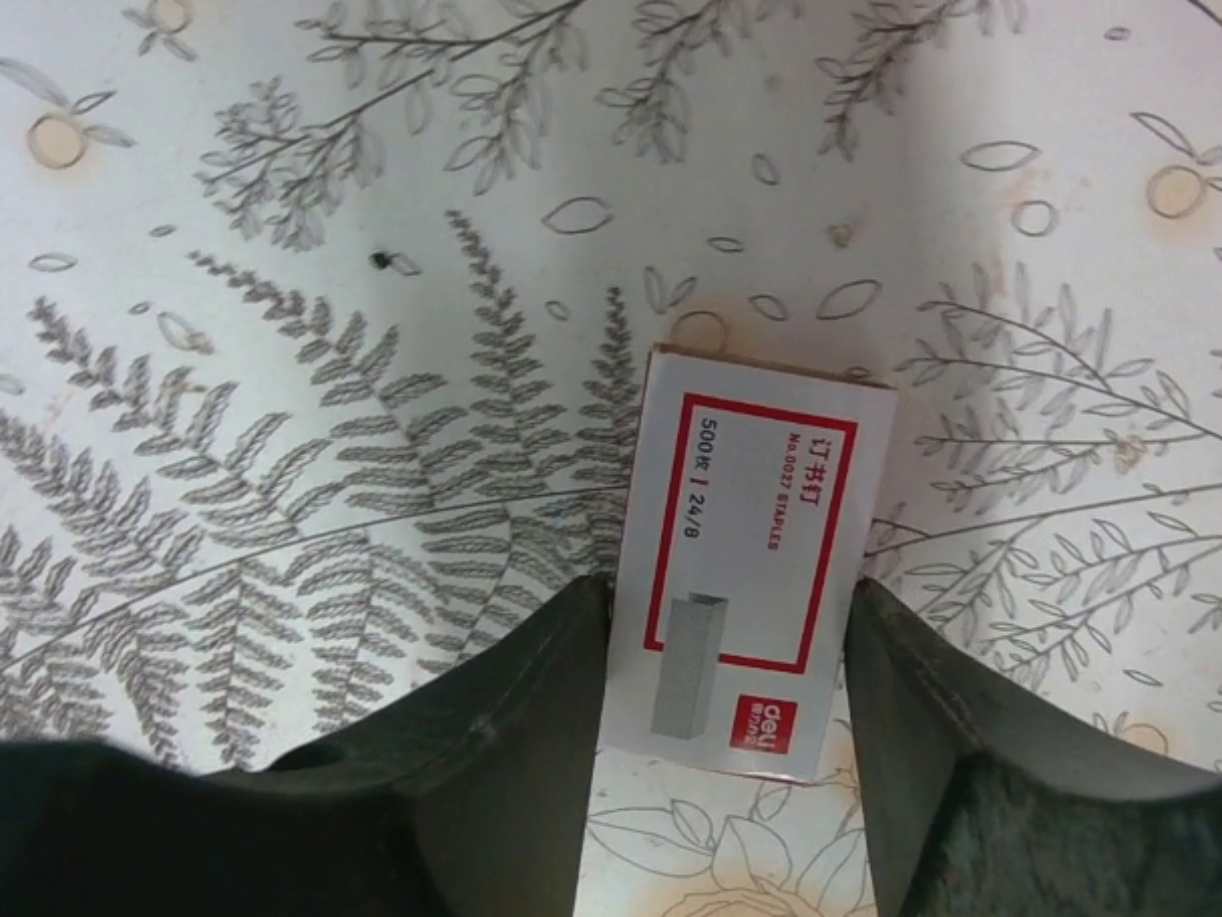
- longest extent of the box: 2.7 inches.
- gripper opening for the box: 1.5 inches.
